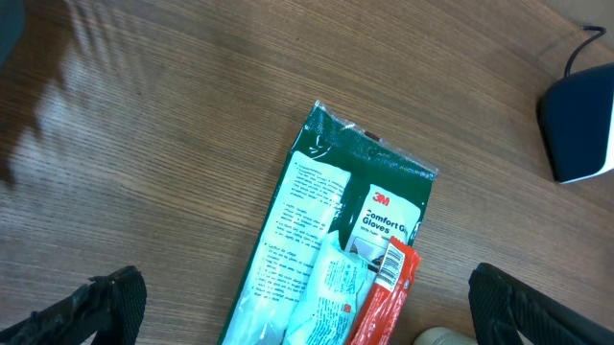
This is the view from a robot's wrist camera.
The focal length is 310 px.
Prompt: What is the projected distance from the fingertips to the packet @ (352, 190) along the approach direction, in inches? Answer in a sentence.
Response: Along the gripper's pointing direction, the packet @ (352, 190) lies ahead of the fingertips by 6.2 inches.

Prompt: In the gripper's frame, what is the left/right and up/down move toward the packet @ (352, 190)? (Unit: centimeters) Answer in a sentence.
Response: It's 3.8 centimeters to the right and 5.5 centimeters down in the gripper's frame.

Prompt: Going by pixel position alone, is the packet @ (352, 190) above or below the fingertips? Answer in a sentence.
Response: The packet @ (352, 190) appears above the fingertips in the picture.

